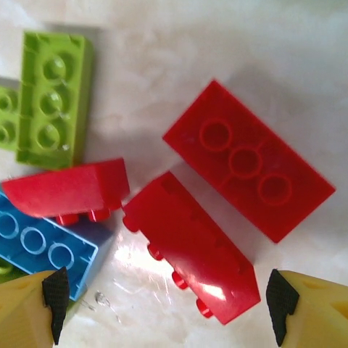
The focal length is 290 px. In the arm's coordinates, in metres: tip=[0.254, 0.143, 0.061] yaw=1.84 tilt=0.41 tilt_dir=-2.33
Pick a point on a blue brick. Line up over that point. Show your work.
Blue brick: at (30, 239)
Going straight down, the gripper lands at: (179, 255)
Gap right in the picture ≈ -0.078 m
Gap up in the picture ≈ -0.001 m
Picture right, in the arm's axes = (cos(yaw), sin(yaw)) = (cos(1.84), sin(1.84)) = (-0.266, 0.964)
Picture up, in the arm's axes = (-sin(yaw), cos(yaw)) = (-0.964, -0.266)
Move = gap right × picture right + gap up × picture up = -0.078 × (-0.266, 0.964) + (-0.001) × (-0.964, -0.266) = (0.022, -0.075) m
Target = tip + move = (0.254, 0.143) + (0.022, -0.075) = (0.276, 0.068) m
Distance to move = √(0.022² + (-0.075)²) = 0.078 m
Lined up before the move (within 0.02 m)? 0.078 ≥ 0.02, so no
